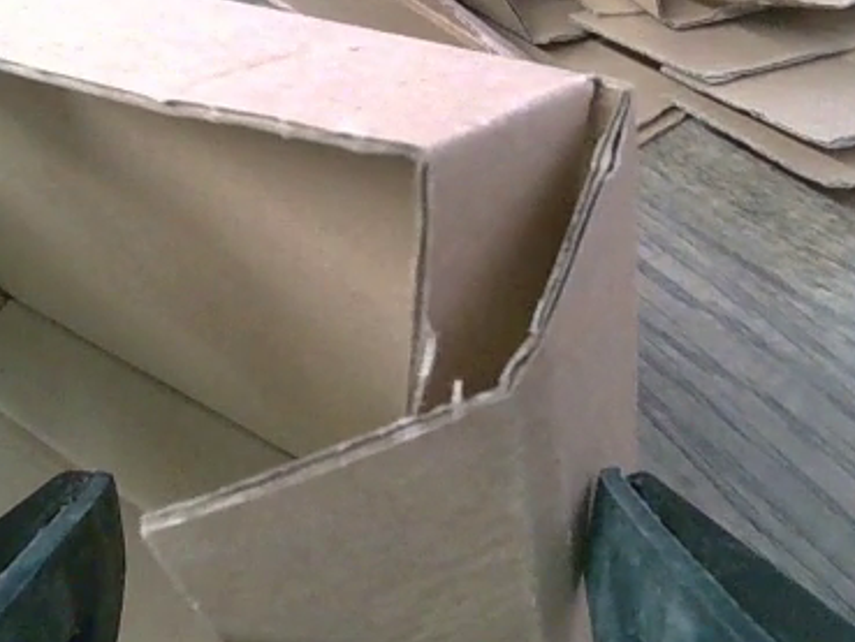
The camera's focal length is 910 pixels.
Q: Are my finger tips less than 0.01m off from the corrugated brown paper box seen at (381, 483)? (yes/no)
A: no
